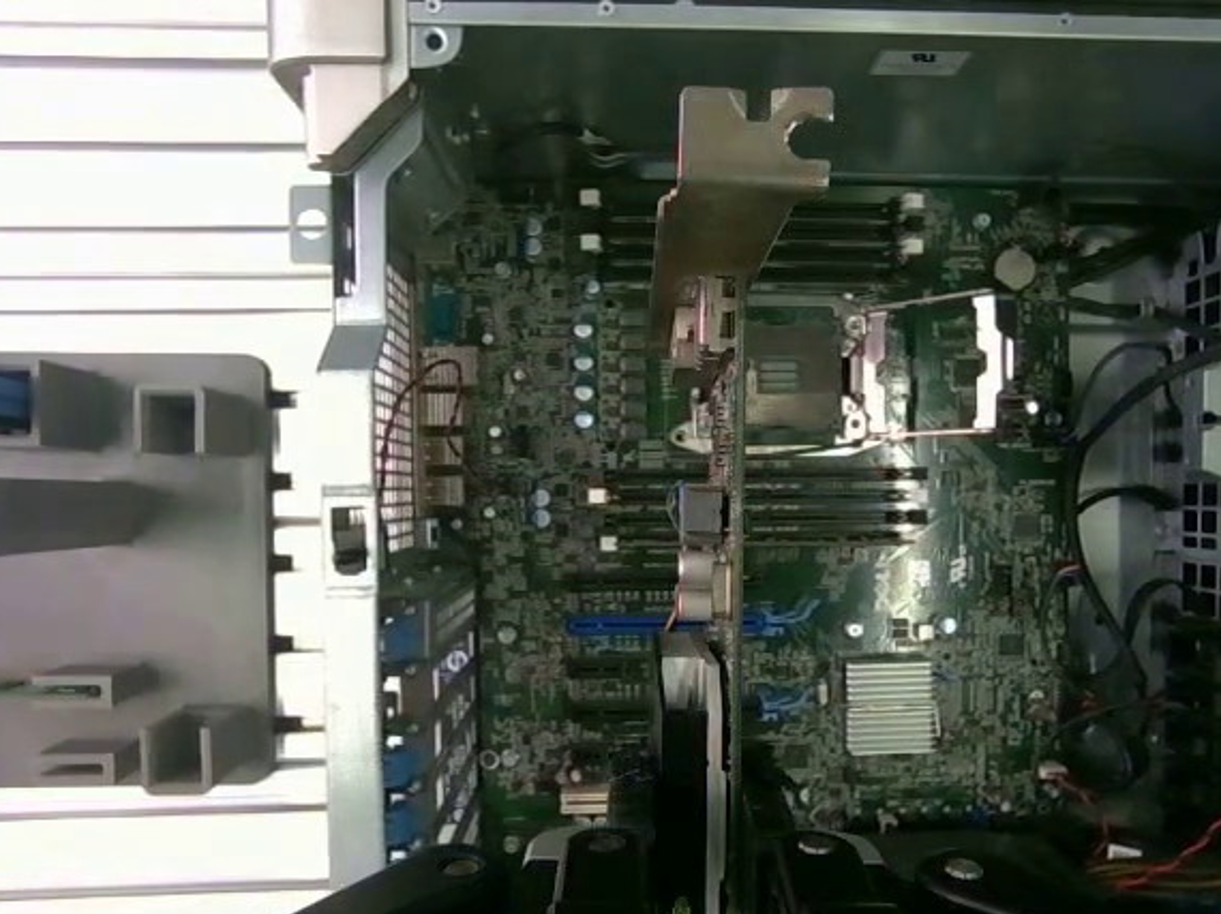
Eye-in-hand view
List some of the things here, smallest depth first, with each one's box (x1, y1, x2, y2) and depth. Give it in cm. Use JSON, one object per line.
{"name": "black cable", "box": [1122, 578, 1189, 642], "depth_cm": 39.2}
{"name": "blue PCIe slot", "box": [566, 599, 820, 638], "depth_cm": 39.3}
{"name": "silver heatsink", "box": [844, 657, 940, 758], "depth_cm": 40.1}
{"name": "green motherboard", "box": [420, 188, 1069, 852], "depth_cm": 40.4}
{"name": "black cable", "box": [1067, 218, 1204, 287], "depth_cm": 41.4}
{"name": "black cable", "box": [1077, 484, 1180, 514], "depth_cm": 41.7}

